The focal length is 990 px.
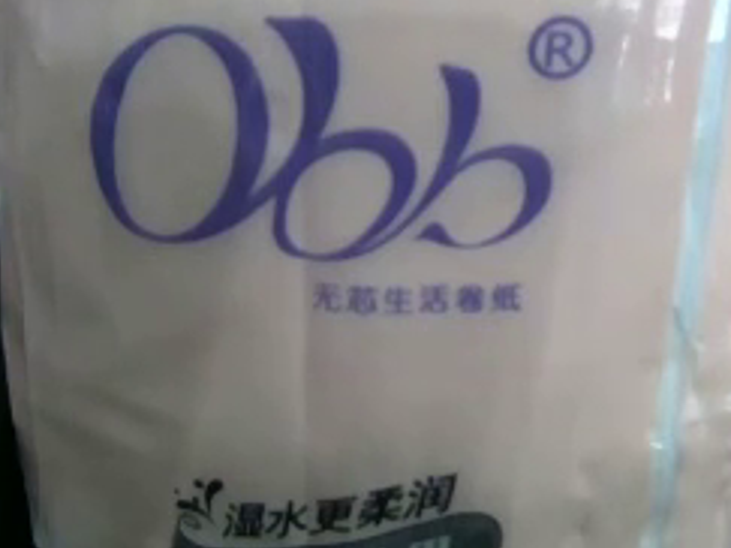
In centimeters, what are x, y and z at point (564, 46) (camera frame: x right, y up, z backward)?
(1.2, 1.4, -6.2)

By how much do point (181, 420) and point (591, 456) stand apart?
3.0cm

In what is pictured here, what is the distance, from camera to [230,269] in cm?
6.7

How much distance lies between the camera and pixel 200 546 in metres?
0.076

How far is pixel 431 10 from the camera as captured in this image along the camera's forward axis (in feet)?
0.198

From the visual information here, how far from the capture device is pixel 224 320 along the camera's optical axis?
68 mm

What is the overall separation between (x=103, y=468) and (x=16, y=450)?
11 millimetres

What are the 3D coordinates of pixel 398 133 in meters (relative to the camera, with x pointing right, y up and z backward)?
(0.002, 0.009, -0.063)

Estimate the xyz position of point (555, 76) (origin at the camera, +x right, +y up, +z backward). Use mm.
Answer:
(12, 13, -63)

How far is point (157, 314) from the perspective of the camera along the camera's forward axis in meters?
0.069

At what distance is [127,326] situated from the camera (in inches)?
2.75

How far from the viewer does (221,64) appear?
6.1 cm

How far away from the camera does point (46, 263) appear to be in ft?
0.229

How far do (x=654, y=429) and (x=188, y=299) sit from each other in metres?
0.036

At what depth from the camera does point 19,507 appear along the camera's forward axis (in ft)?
0.274

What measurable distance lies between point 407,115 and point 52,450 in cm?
3.9

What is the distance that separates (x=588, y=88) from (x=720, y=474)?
0.034 m

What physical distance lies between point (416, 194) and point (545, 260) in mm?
10
